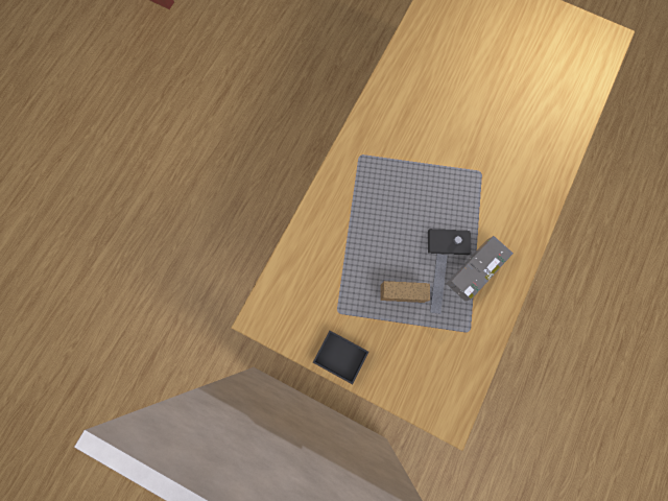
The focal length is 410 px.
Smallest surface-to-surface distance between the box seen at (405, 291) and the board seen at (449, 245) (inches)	2.9 inches
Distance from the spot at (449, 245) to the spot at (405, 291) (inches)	6.0 inches
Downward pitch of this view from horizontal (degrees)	78 deg
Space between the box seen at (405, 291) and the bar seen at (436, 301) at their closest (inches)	0.6 inches
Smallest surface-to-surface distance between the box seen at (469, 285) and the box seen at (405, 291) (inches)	1.8 inches
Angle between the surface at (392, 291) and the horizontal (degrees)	0 deg
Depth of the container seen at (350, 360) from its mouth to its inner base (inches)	0.9 inches
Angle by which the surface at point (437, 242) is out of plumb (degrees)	90 deg
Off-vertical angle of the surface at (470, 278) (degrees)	90 deg
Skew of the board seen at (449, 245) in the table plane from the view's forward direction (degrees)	89 deg
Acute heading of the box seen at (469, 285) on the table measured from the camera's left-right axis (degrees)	45 deg
